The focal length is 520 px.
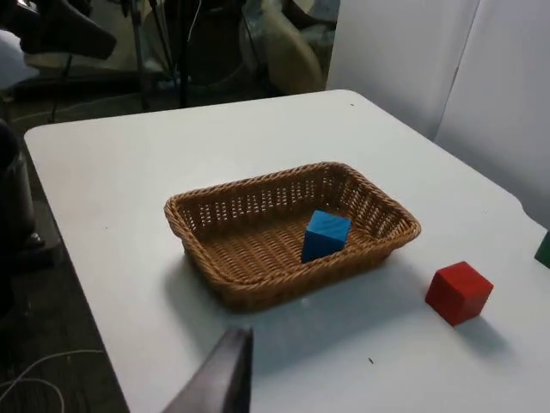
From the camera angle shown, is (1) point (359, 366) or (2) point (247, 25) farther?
(2) point (247, 25)

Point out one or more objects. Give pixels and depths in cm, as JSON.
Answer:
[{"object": "whole rectangular basket", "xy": [291, 231], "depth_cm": 73.1}, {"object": "blue cube", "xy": [326, 235], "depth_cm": 63.7}]

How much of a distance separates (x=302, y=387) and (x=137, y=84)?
2.669 m

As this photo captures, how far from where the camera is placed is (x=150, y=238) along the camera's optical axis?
69.5 centimetres

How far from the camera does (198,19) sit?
8.349 feet

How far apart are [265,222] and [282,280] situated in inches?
7.49

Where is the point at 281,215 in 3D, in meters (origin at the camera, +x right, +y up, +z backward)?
(0.011, 0.009, -0.757)

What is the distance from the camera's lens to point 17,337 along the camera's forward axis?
1.479m

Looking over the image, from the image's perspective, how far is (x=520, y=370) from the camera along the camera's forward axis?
58.4 cm

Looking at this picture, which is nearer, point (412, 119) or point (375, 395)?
point (375, 395)

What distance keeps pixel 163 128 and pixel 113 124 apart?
89 mm

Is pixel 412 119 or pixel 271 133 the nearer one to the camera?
pixel 271 133

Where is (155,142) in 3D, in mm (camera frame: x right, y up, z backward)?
(-206, 137, -909)

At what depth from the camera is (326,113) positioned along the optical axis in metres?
1.096

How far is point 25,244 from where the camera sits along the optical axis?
0.554 m

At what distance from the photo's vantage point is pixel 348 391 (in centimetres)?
53.4

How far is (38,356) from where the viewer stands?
1439 mm

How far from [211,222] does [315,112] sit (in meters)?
0.490
